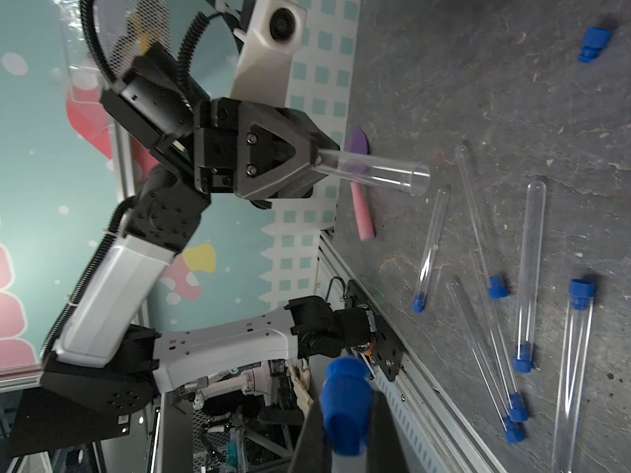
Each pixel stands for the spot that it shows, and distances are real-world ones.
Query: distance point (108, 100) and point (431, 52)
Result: about 36.2 cm
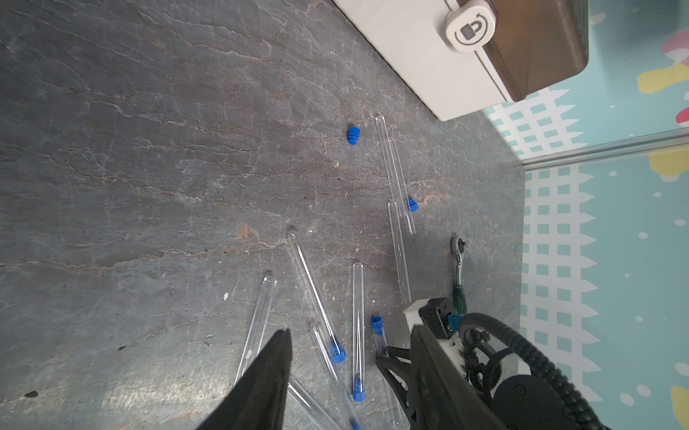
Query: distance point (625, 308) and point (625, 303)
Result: about 1.1 cm
